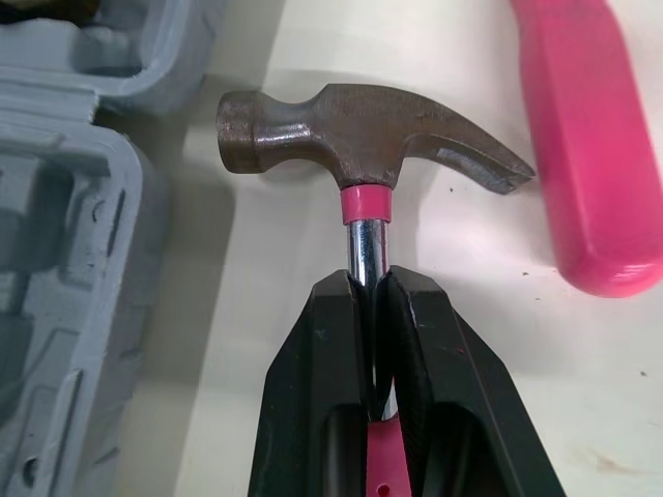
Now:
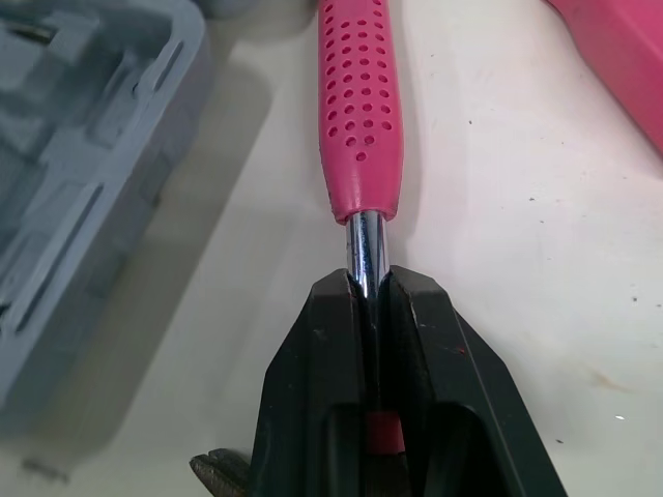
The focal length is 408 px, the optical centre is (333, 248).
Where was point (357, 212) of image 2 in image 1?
moved
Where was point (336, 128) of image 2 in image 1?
moved
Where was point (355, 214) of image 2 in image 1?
moved
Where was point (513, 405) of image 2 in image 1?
on the gripper
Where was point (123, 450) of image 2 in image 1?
out of view
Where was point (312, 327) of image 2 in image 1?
on the gripper
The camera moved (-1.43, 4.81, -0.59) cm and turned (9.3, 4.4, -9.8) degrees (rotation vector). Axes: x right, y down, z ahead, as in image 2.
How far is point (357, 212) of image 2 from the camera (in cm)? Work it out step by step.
Match in image 1: it moved, so can't triangulate
Depth ≈ 9.6 cm
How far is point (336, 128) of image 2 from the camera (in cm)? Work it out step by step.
Match in image 1: it moved, so can't triangulate
Depth ≈ 10.1 cm
